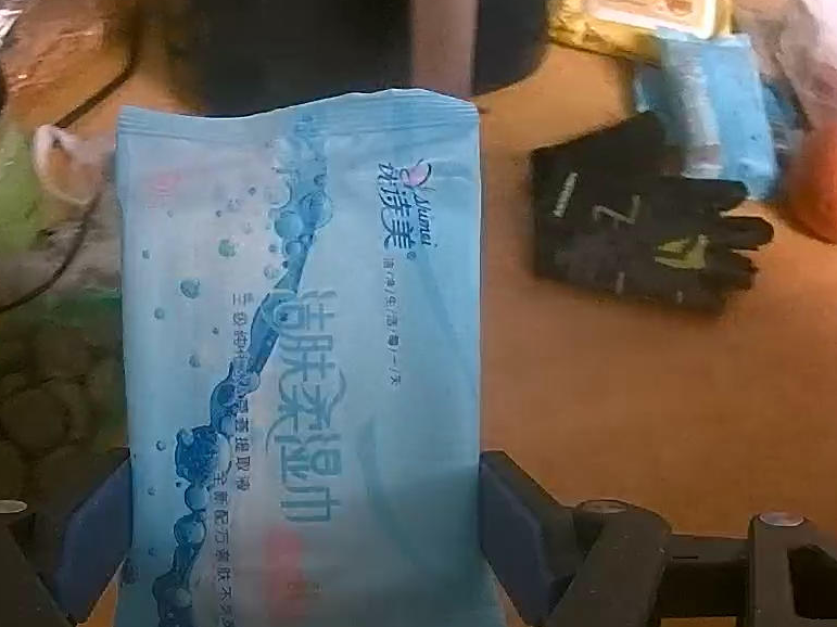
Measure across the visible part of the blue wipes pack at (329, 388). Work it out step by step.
Actual size ≈ 6.1 cm
Opposite edges: (126, 391), (478, 386)
Size in the image = √((478 − 126)² + (391 − 386)²) = 352 px
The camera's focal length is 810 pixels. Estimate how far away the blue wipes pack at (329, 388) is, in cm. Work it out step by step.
Distance from the camera = focal length × actual size ÷ size in the image = 810 × 6.1 ÷ 352 = 14.0 cm
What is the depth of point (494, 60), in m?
0.457
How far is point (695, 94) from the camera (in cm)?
44.9
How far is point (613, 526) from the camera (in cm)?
8.7
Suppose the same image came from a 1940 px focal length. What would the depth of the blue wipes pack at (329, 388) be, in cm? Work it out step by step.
Distance from the camera = focal length × actual size ÷ size in the image = 1940 × 6.1 ÷ 352 = 33.6 cm
